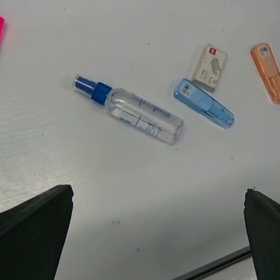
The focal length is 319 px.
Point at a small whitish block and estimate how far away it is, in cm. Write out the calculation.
Pixel: (209, 68)
Opposite edges: (198, 63), (220, 72)
Size in the image = √((220 - 198)² + (72 - 63)²) = 24 px
Actual size ≈ 2.9 cm
Distance = focal length × actual size / size in the image = 319 × 2.9 / 24 = 38.5 cm
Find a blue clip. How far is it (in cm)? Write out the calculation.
Pixel: (203, 103)
Opposite edges: (177, 85), (233, 123)
Size in the image = √((233 - 177)² + (123 - 85)²) = 68 px
Actual size ≈ 8.4 cm
Distance = focal length × actual size / size in the image = 319 × 8.4 / 68 = 39.4 cm
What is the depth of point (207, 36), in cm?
42.0
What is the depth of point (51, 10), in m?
0.370
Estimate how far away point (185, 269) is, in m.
0.367
